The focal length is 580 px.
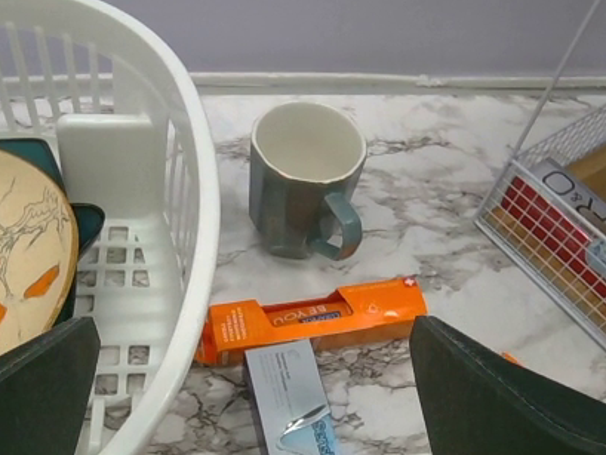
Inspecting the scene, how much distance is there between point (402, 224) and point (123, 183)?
245 mm

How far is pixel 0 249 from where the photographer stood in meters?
0.375

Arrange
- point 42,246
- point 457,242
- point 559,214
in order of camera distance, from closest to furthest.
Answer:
point 42,246
point 559,214
point 457,242

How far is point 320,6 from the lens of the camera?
23.25 inches

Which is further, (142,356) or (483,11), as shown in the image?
(483,11)

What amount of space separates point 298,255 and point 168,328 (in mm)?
122

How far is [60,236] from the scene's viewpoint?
0.375m

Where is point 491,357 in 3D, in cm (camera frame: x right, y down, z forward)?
(3.6, 2.5, 11.1)

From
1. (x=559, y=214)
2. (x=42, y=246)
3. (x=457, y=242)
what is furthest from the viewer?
(x=457, y=242)

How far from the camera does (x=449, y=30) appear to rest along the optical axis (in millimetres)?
637

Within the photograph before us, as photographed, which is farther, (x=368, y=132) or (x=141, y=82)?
(x=368, y=132)

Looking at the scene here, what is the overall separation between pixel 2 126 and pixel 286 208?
0.866 ft

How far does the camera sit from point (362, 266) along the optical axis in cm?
49.6

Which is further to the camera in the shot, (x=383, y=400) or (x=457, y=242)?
(x=457, y=242)

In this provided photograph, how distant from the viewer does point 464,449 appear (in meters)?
0.107

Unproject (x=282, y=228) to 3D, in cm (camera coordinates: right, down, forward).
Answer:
(-1.6, 0.1, 44.6)

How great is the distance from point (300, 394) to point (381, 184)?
0.246 meters

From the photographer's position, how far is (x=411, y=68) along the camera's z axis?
0.671m

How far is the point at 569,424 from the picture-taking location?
3.12 inches

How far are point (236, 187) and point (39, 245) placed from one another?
0.651 feet

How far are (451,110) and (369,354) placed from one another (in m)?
0.313

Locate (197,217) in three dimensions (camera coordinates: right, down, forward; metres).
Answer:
(-0.056, -0.005, 0.306)

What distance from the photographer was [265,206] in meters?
0.434
